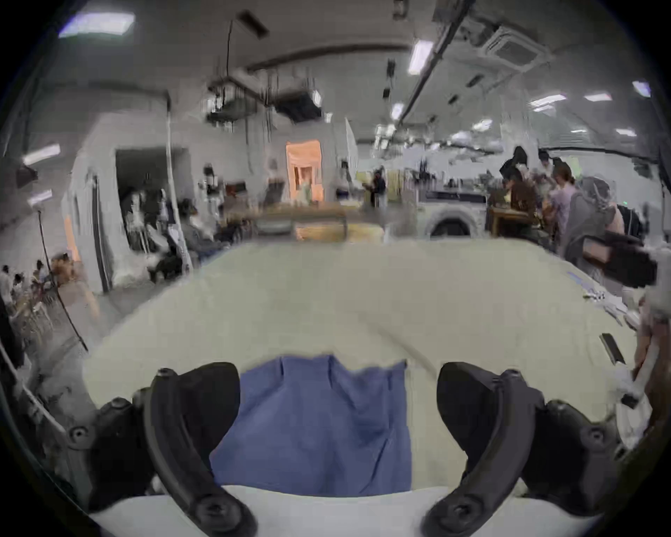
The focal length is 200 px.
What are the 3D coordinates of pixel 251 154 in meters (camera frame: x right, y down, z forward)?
(-2.453, -3.316, 4.888)

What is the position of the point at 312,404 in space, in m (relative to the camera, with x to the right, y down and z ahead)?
(-0.032, 0.191, 0.239)

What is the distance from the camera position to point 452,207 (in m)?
1.24

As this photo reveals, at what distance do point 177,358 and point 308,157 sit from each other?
20.729ft

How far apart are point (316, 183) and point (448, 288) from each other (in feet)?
19.73

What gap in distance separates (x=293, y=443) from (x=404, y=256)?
2.349 feet

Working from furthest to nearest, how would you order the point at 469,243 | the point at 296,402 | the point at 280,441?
the point at 469,243, the point at 296,402, the point at 280,441

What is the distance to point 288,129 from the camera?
5.11 metres

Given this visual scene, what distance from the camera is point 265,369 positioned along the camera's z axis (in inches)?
11.57

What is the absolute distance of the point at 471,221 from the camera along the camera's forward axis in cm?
126.3

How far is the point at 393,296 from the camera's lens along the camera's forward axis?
1.620ft

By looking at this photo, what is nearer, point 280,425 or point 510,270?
point 280,425

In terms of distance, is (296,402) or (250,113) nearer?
(296,402)

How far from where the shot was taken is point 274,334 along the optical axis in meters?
0.38

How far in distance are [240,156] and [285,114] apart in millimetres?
1771

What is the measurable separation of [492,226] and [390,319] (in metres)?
1.49

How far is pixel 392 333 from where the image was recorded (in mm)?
369

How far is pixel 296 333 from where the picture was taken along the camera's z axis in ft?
1.25

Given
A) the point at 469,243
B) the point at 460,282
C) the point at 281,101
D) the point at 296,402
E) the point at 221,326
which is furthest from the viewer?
the point at 281,101

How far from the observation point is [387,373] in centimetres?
28.3

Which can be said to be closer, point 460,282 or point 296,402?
point 296,402

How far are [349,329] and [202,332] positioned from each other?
32.8 centimetres

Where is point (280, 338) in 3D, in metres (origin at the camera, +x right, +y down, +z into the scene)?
(-0.108, 0.137, 0.367)
